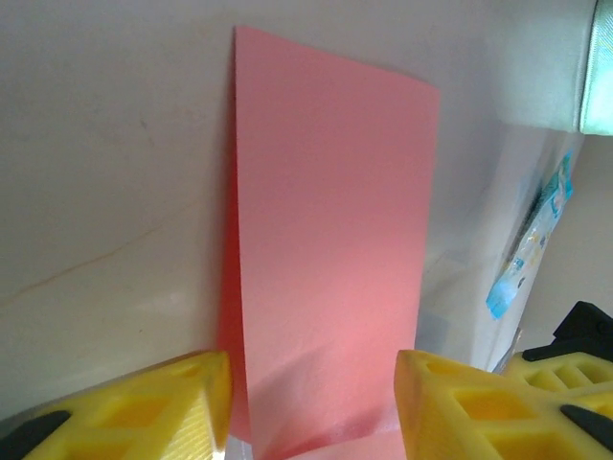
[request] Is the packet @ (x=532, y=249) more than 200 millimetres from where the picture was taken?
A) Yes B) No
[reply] A
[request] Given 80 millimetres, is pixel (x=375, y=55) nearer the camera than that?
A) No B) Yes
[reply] A
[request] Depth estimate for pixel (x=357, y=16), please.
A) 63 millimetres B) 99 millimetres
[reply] B
